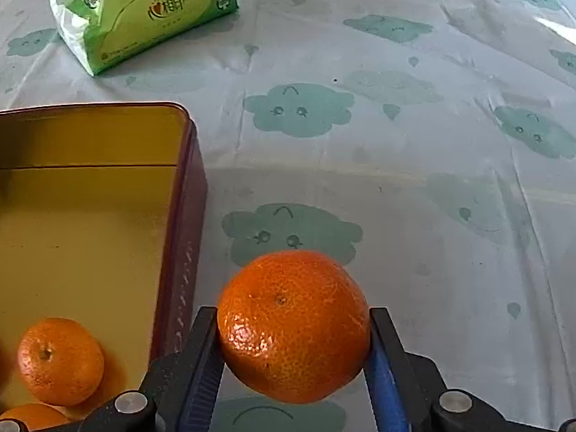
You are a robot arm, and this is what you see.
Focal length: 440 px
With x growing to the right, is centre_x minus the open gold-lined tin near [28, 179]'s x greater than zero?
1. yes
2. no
1

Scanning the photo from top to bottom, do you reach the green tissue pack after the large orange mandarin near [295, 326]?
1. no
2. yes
1

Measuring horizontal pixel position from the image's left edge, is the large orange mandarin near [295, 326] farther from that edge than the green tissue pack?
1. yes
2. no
1

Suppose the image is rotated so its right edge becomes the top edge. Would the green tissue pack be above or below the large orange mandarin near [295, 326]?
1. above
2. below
2

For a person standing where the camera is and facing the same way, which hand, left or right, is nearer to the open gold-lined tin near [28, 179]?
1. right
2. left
2

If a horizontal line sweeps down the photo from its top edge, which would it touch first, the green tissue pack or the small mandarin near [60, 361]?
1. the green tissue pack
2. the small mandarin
1

